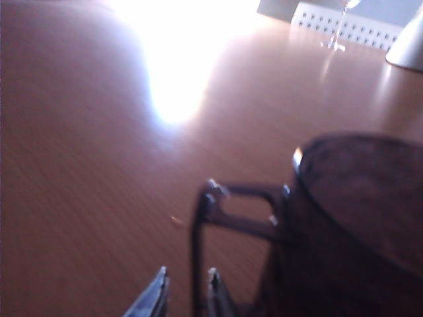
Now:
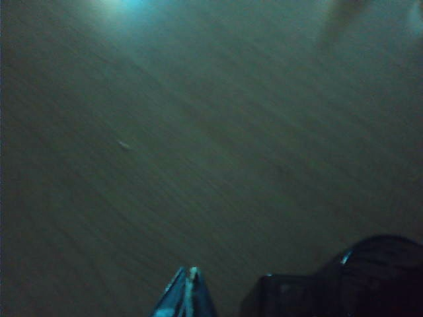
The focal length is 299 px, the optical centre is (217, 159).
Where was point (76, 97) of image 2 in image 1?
[123, 166]
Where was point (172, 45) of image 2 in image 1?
[229, 124]
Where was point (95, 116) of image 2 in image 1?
[141, 185]
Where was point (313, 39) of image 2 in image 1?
[384, 122]
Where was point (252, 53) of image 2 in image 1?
[318, 132]
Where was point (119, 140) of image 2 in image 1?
[166, 213]
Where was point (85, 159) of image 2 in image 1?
[121, 233]
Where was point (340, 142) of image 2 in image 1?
out of view
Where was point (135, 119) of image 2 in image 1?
[187, 190]
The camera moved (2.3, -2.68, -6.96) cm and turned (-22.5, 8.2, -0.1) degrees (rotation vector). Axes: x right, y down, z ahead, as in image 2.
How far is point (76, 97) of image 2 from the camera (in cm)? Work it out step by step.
In image 1: (123, 166)
Lens distortion: small
With the camera's turn undone = (123, 166) rotated by (22.5, -8.2, 0.1) degrees = (64, 39)
Disparity in y = 39 - 97 = -58 px
Pixels from centre = 39 - 159 = -120 px
Depth = (focal length · move down - pixels from centre · move ahead) / disparity = (299 · (-2.68) - (-120) · (-6.96)) / (-58) = (-801.32 - 835.2) / (-58) = -1636.52 / (-58) = 28.2 cm
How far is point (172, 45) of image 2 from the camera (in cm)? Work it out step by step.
In image 1: (229, 124)
Lens distortion: small
With the camera's turn undone = (229, 124) rotated by (22.5, -8.2, 0.1) degrees = (184, -9)
Disparity in y = -9 - 45 = -54 px
Pixels from centre = -9 - 159 = -168 px
Depth = (focal length · move down - pixels from centre · move ahead) / disparity = (299 · (-2.68) - (-168) · (-6.96)) / (-54) = (-801.32 - 1169.28) / (-54) = -1970.6 / (-54) = 36.5 cm
